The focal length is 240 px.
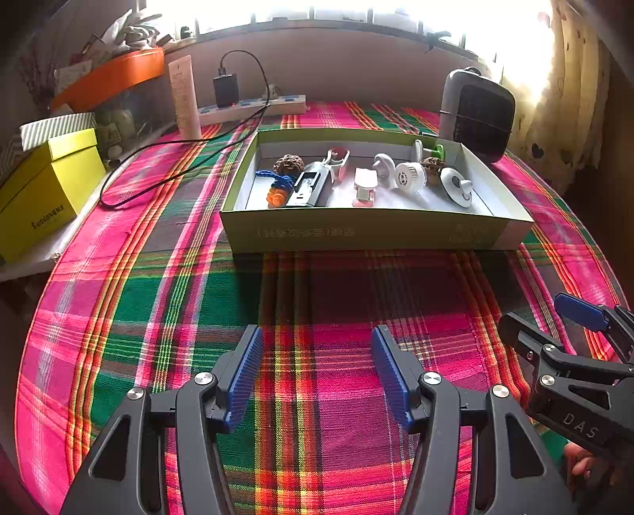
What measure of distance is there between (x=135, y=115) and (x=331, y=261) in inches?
21.34

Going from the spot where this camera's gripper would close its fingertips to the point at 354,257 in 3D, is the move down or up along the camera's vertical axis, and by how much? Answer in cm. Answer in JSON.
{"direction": "up", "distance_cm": 4.2}

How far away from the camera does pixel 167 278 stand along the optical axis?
0.486 feet

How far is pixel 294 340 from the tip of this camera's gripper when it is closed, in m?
0.014

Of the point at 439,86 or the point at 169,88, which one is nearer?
the point at 169,88

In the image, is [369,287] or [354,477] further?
[369,287]

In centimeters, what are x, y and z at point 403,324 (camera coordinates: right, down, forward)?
(4.9, 3.1, 12.9)

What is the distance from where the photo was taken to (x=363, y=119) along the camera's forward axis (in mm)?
363

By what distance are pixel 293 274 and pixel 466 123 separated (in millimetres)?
312

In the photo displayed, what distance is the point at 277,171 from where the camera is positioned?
197 mm

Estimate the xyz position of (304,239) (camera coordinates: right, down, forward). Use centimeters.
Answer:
(-0.8, -1.8, 15.2)

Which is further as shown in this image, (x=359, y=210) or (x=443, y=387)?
(x=359, y=210)

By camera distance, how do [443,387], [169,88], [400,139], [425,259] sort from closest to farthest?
1. [443,387]
2. [425,259]
3. [400,139]
4. [169,88]

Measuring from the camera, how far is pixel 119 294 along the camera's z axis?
0.138 metres

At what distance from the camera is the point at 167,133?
38.1cm

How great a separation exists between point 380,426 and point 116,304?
0.186 metres

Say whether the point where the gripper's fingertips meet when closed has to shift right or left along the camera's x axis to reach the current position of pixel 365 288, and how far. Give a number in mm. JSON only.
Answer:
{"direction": "right", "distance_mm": 30}

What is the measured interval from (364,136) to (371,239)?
0.482 feet

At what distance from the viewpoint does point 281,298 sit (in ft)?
0.459

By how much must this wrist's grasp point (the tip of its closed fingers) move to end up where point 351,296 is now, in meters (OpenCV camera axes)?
(0.020, -0.019, 0.011)

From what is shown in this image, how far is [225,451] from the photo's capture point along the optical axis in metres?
0.085

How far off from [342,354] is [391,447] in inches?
2.15

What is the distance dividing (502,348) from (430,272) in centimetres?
7.2

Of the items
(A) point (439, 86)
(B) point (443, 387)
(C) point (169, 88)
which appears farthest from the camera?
(A) point (439, 86)

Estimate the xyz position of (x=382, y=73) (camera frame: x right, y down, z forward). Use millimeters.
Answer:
(158, -472, 435)

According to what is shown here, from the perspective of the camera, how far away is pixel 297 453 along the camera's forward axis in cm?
8.7

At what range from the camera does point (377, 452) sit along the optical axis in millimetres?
86
